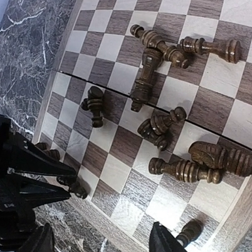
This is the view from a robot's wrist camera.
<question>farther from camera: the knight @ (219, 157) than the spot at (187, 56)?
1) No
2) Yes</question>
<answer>1)</answer>
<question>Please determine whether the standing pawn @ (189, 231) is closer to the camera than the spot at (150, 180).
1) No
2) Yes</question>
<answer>2)</answer>
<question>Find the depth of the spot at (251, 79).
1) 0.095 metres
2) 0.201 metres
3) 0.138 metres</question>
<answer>3)</answer>
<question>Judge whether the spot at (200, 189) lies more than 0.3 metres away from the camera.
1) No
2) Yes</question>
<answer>1)</answer>
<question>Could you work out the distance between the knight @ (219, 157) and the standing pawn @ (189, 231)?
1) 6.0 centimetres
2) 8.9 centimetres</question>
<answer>1)</answer>
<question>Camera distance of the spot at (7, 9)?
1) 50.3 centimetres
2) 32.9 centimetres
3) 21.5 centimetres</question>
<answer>1)</answer>
